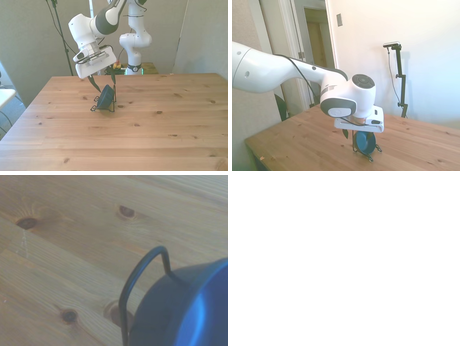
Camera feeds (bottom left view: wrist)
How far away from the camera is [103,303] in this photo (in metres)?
0.274

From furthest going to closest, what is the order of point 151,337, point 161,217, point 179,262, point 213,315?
point 161,217 → point 179,262 → point 213,315 → point 151,337

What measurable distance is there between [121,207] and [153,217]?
1.87 inches

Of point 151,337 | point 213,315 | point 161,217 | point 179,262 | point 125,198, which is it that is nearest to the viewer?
point 151,337

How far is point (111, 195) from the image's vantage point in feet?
1.145

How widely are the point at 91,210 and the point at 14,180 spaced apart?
151mm

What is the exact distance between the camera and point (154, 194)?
338 mm

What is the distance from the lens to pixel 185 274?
0.520 ft

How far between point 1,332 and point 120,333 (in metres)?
0.133

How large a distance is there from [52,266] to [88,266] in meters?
0.046

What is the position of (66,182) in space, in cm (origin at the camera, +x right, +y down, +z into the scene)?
(-7.2, -11.8, 37.7)

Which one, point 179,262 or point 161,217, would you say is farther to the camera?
point 161,217

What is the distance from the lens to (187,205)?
0.320 m

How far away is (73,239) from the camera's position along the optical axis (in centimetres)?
32.2

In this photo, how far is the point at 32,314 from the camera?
281 mm

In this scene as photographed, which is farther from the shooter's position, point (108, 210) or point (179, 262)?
point (108, 210)

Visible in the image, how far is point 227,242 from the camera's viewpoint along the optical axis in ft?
0.938

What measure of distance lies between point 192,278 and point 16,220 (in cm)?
28.5

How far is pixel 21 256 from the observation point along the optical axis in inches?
12.66

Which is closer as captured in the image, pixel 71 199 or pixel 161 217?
pixel 161 217

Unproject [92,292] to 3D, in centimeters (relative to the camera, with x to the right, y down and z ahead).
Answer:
(-2.4, 3.7, 28.2)

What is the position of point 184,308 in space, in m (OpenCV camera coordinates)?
(0.038, 0.026, 0.133)

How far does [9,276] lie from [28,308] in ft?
0.178
